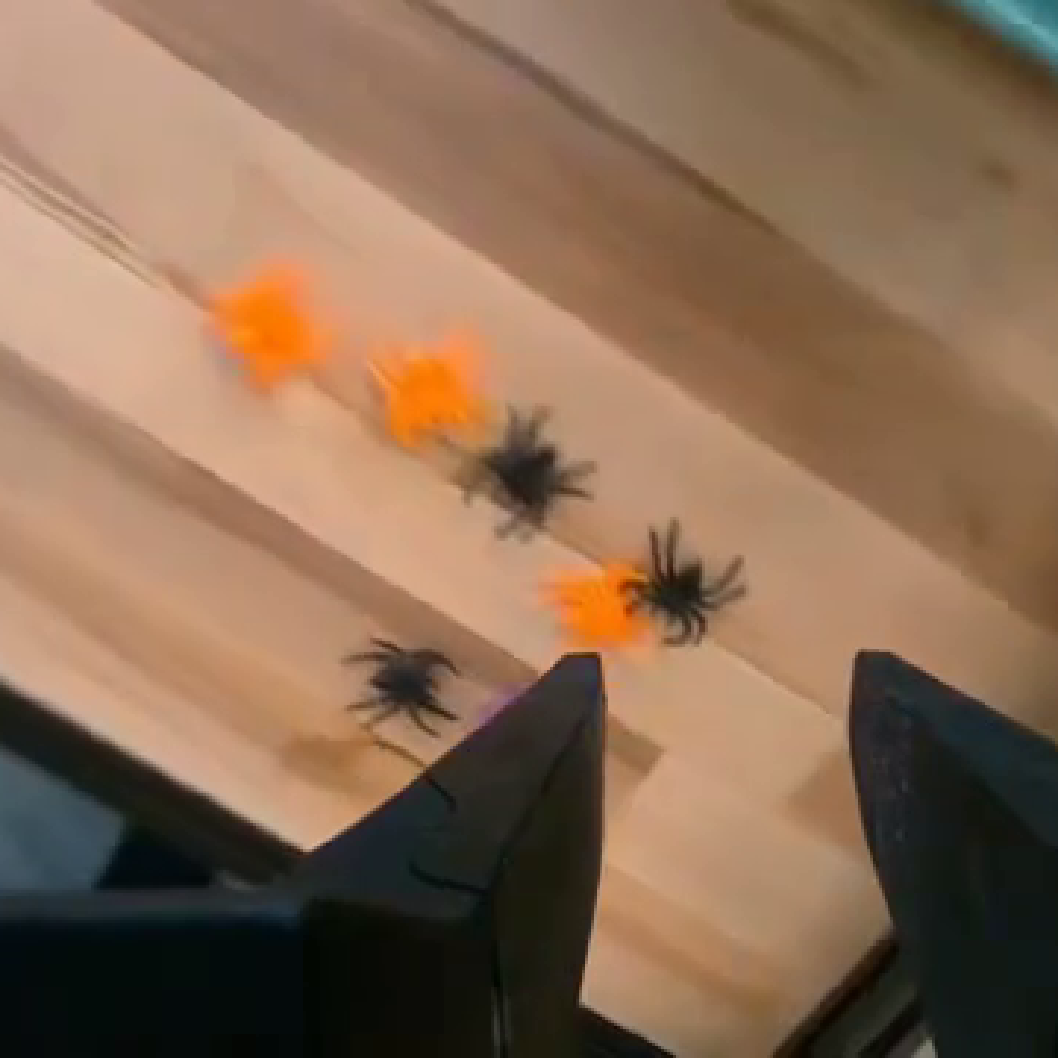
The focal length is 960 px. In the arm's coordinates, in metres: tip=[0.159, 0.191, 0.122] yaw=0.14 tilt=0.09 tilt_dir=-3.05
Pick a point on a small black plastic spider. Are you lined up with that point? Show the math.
Small black plastic spider: at (407, 677)
Going straight down, the gripper lands at: (744, 411)
Gap right in the picture ~ -0.092 m
Gap up in the picture ~ -0.079 m
Picture right, in the arm's axes = (cos(yaw), sin(yaw)) = (cos(0.14), sin(0.14)) = (0.990, 0.140)
Picture up, in the arm's axes = (-sin(yaw), cos(yaw)) = (-0.140, 0.990)
Move = gap right * picture right + gap up * picture up = -0.092 * (0.990, 0.140) + (-0.079) * (-0.140, 0.990) = (-0.080, -0.091) m
Goal = tip + move = (0.159, 0.191) + (-0.080, -0.091) = (0.079, 0.100) m
Length of the move = sqrt((-0.080)**2 + (-0.091)**2) = 0.121 m
Lined up (within 0.02 m)? 0.121 >= 0.02, so no
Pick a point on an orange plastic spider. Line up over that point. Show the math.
Orange plastic spider: at (427, 371)
Going straight down, the gripper lands at: (744, 411)
Gap right in the picture ~ -0.080 m
Gap up in the picture ~ 0.008 m
Picture right, in the arm's axes = (cos(yaw), sin(yaw)) = (cos(0.14), sin(0.14)) = (0.990, 0.140)
Picture up, in the arm's axes = (-sin(yaw), cos(yaw)) = (-0.140, 0.990)
Move = gap right * picture right + gap up * picture up = -0.080 * (0.990, 0.140) + 0.008 * (-0.140, 0.990) = (-0.080, -0.003) m
Goal = tip + move = (0.159, 0.191) + (-0.080, -0.003) = (0.079, 0.188) m
Length of the move = sqrt((-0.080)**2 + (-0.003)**2) = 0.080 m
Lined up before the move (within 0.02 m)? 0.080 >= 0.02, so no
